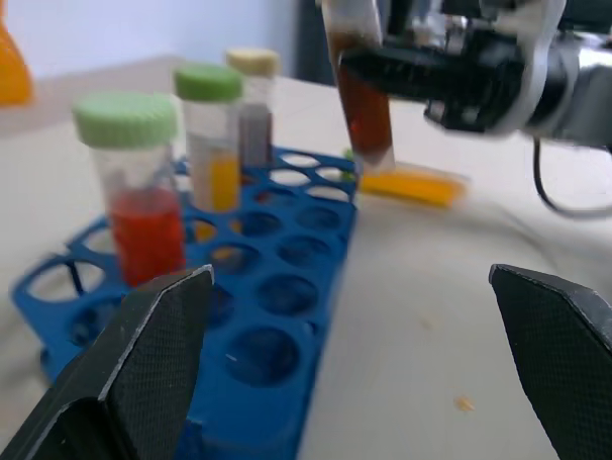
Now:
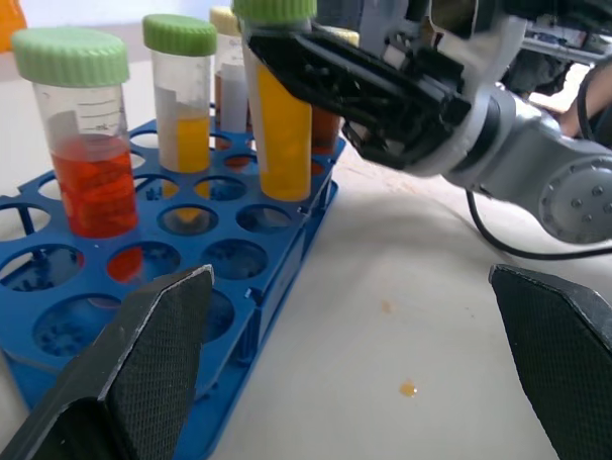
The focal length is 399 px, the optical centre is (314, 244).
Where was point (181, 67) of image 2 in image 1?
[211, 113]
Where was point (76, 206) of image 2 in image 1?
[130, 259]
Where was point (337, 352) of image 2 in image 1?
[389, 375]
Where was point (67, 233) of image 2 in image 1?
[122, 283]
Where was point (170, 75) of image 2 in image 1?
[201, 122]
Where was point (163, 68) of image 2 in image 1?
[194, 116]
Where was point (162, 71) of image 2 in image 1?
[193, 119]
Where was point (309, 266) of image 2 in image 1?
[346, 291]
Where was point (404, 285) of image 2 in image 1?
[441, 301]
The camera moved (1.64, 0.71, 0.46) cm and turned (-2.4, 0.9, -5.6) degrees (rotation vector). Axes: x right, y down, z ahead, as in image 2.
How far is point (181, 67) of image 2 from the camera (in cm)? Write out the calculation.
Same point in image 1: (211, 113)
Lens distortion: small
Corrected for the turn = (211, 113) rotated by (2.4, -0.9, 5.6) degrees = (217, 84)
Shift in x = 217 - 181 = 36 px
Pixels from centre = 217 - 314 = -97 px
Depth = (focal length * move right - pixels from centre * move ahead) / shift = (399 * 1.64 - (-97) * 0.46) / 36 = (654.36 - (-44.62)) / 36 = 698.98 / 36 = 19.4 cm
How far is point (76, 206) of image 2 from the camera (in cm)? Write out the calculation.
Same point in image 1: (130, 259)
Lens distortion: small
Corrected for the turn = (130, 259) rotated by (2.4, -0.9, 5.6) degrees = (123, 224)
Shift in x = 123 - 76 = 47 px
Pixels from centre = 123 - 314 = -191 px
Depth = (focal length * move right - pixels from centre * move ahead) / shift = (399 * 1.64 - (-191) * 0.46) / 47 = (654.36 - (-87.86)) / 47 = 742.22 / 47 = 15.8 cm
